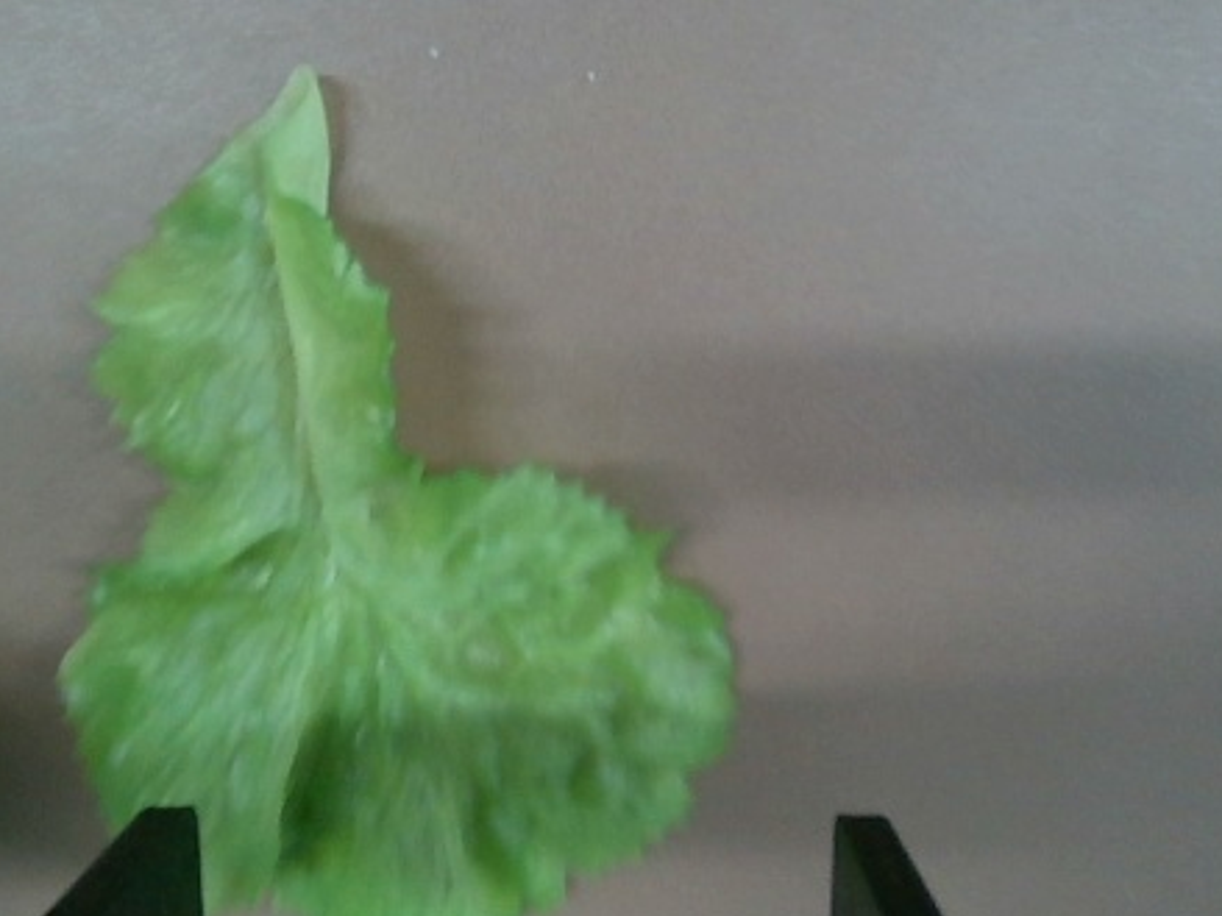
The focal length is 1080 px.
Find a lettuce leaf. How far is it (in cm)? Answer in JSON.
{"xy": [432, 694], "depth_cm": 20.8}
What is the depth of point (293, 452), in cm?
19.4
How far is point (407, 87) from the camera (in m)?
0.193
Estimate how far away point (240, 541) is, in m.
0.198
